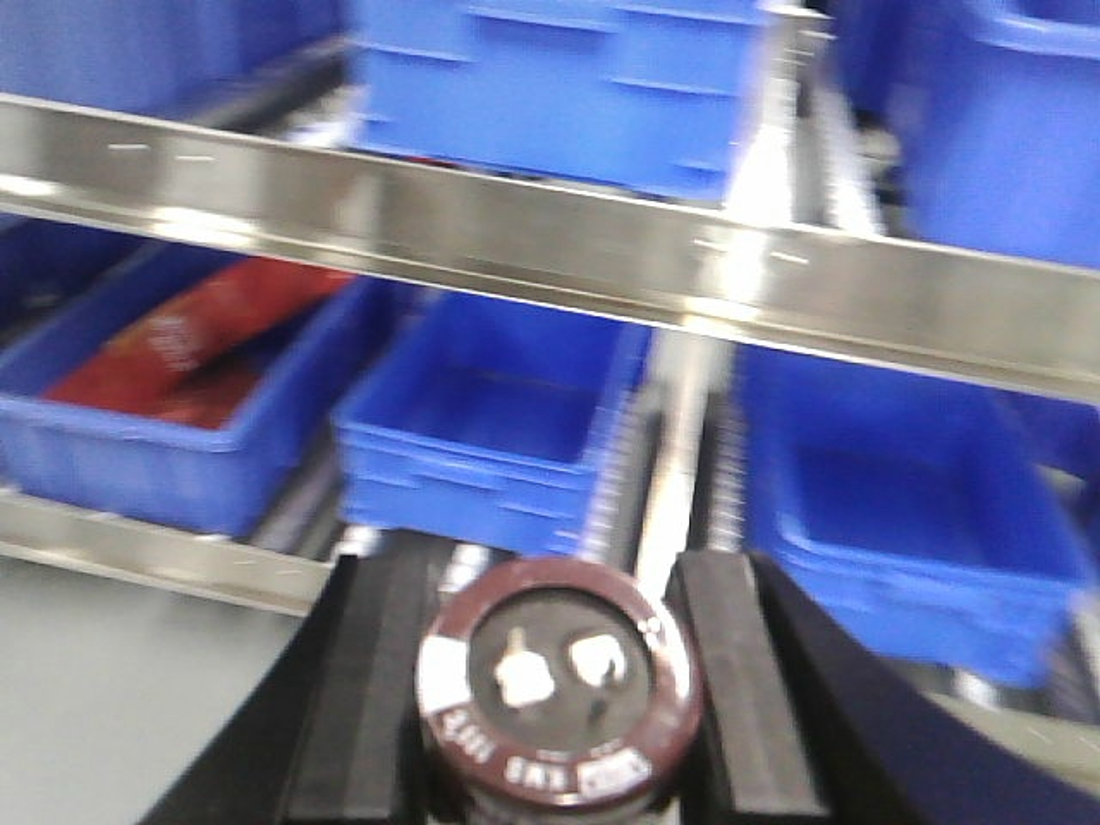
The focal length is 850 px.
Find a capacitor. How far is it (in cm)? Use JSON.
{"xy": [559, 691], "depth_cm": 8.8}
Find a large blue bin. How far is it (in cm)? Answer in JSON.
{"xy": [621, 93], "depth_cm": 62.4}
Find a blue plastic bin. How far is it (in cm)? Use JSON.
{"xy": [521, 464], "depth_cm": 97.4}
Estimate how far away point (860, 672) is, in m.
0.085
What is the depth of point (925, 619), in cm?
93.8
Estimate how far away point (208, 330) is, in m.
1.242
